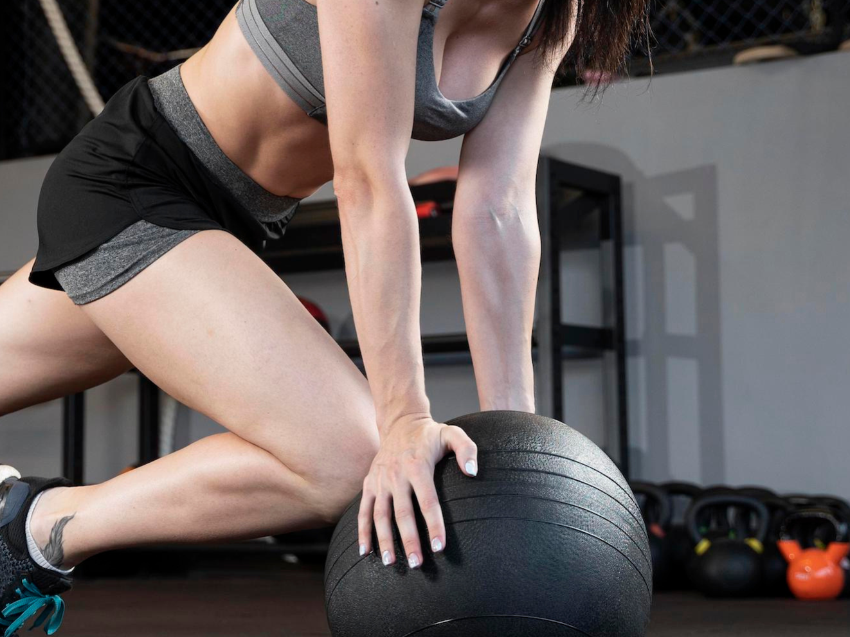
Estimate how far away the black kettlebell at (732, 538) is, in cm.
307.6
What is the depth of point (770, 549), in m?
3.13
